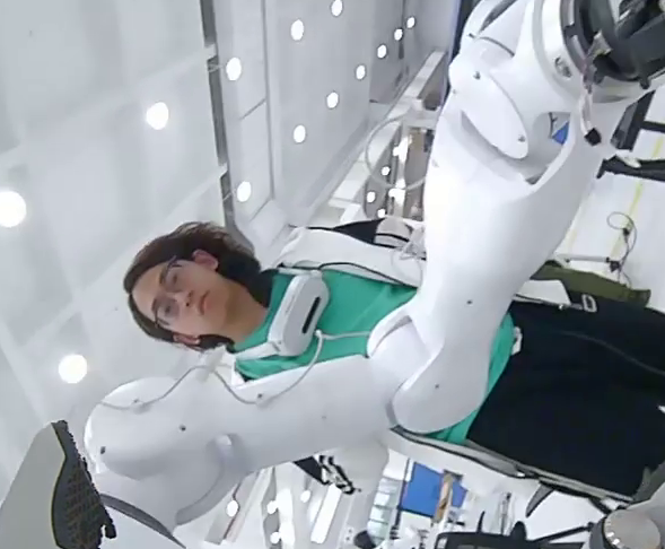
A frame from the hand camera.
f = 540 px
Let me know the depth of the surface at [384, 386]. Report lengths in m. 0.532 meters or so.
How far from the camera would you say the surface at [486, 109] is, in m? It's 0.359 meters away.
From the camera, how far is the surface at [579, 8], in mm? Approximately 265 millimeters.
